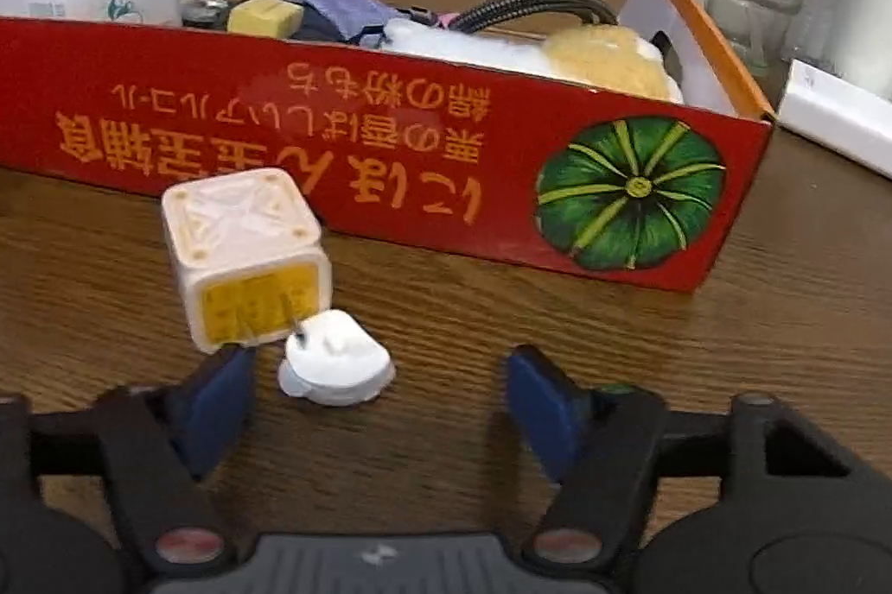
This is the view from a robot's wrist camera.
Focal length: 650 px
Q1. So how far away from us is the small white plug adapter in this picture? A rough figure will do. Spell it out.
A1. Six inches

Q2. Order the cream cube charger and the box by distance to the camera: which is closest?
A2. The cream cube charger

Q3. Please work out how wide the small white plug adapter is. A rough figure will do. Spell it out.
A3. One inch

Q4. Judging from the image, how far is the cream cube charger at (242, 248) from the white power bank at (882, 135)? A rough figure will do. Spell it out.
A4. Fourteen inches

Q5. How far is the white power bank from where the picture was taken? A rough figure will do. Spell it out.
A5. Eleven inches

